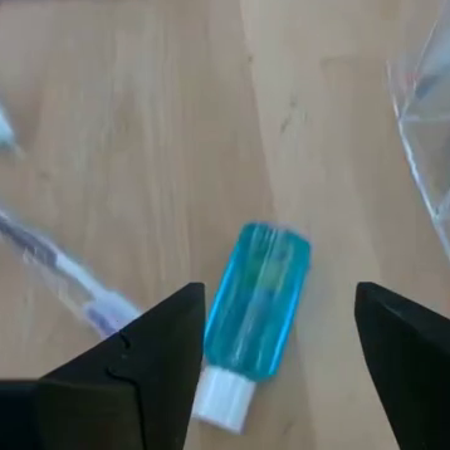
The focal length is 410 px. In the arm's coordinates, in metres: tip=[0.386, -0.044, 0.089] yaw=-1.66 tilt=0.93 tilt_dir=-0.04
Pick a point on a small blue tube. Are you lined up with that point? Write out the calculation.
Small blue tube: pixel (255, 306)
Spot straight below the gripper: (276, 363)
Offset right in the image ≈ -0.008 m
Offset up in the image ≈ 0.022 m
Image right, in the arm's axes = (cos(yaw), sin(yaw)) = (cos(-1.66), sin(-1.66)) = (-0.089, -0.996)
Image up, in the arm's axes = (-sin(yaw), cos(yaw)) = (0.996, -0.089)
Move = offset right · image right + offset up · image up = -0.008 · (-0.089, -0.996) + 0.022 · (0.996, -0.089) = (0.023, 0.006) m
Goal = tip + move = (0.386, -0.044) + (0.023, 0.006) = (0.409, -0.038) m
Distance to move = √(0.023² + 0.006²) = 0.024 m
Lined up (within 0.02 m)? 0.024 ≥ 0.02, so no
